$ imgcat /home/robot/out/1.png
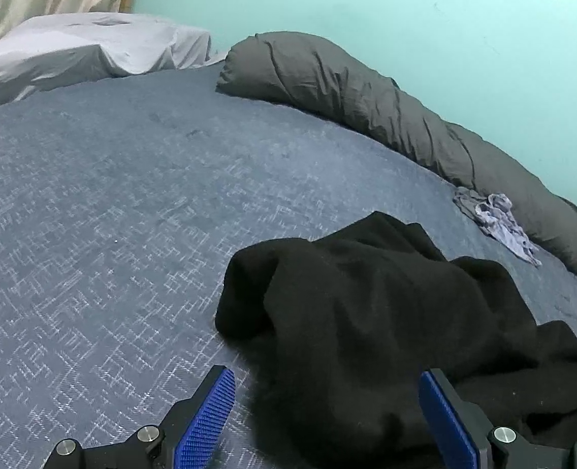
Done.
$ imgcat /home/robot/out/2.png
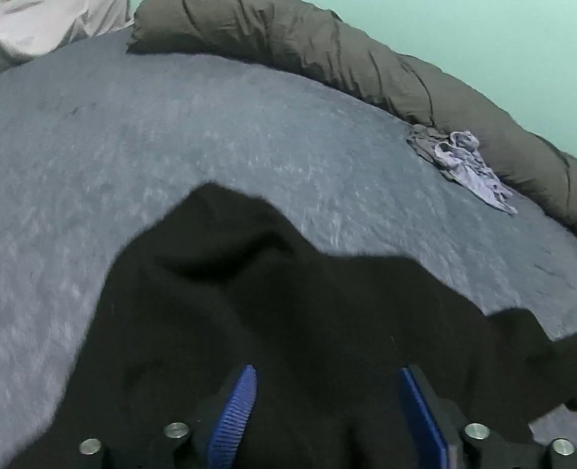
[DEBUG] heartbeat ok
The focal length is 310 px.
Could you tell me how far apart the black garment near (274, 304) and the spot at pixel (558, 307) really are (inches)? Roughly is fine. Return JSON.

{"result_in": 20}

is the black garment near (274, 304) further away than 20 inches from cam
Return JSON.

{"result": false}

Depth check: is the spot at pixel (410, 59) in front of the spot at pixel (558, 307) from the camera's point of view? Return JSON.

{"result": false}

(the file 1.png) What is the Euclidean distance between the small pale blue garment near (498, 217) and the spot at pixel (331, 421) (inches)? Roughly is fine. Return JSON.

{"result_in": 30}

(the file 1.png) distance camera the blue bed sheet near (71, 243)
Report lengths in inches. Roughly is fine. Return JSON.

{"result_in": 9}

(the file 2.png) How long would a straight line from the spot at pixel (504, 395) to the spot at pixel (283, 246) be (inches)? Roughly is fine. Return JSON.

{"result_in": 8}

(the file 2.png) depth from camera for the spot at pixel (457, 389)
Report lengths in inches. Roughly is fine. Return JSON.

{"result_in": 6}

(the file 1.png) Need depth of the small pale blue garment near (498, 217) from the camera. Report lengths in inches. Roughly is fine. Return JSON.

{"result_in": 27}

